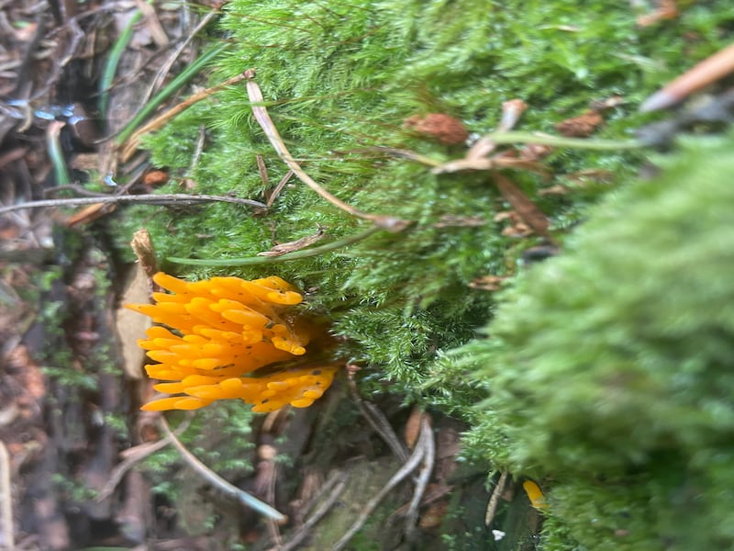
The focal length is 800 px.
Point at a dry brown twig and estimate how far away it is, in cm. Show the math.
Location: (298, 170)
Endpoints: (245, 74), (401, 230)
Apparent size = √((401 - 245)² + (230 - 74)²) = 221 px
Real size ≈ 4.8 cm
Distance = focal length × real size / apparent size = 800 × 4.8 / 221 = 17.4 cm
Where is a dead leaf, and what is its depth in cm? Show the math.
Location: (523, 206)
Endpoints: (494, 173), (551, 238)
Apparent size = √((551 - 494)² + (238 - 173)²) = 86 px
Real size ≈ 1.5 cm
Distance = focal length × real size / apparent size = 800 × 1.5 / 86 = 14.0 cm
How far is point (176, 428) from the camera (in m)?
0.229
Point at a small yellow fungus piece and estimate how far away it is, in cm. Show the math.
Location: (227, 344)
Endpoints: (127, 306), (336, 370)
Apparent size = √((336 - 127)² + (370 - 306)²) = 219 px
Real size ≈ 4.6 cm
Distance = focal length × real size / apparent size = 800 × 4.6 / 219 = 16.8 cm
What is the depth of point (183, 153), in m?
0.203
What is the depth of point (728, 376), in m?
0.113
